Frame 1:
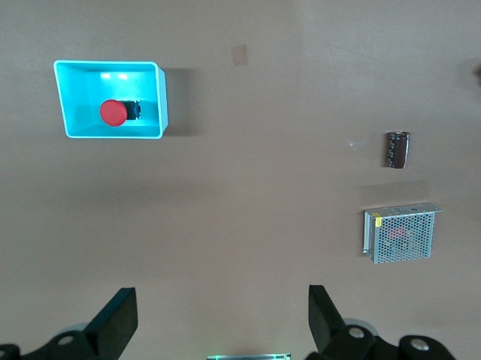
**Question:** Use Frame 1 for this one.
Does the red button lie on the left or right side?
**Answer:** Left

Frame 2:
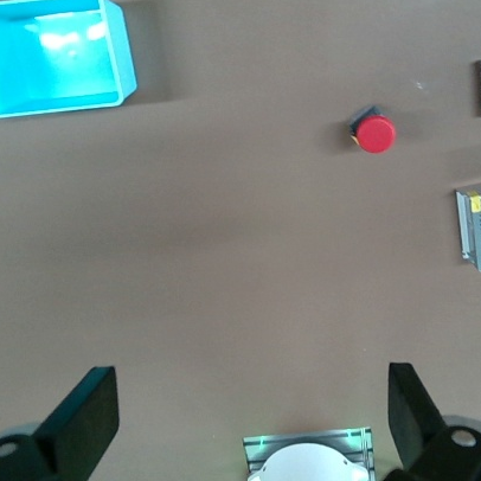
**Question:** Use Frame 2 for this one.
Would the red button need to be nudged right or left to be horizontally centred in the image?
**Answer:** Left

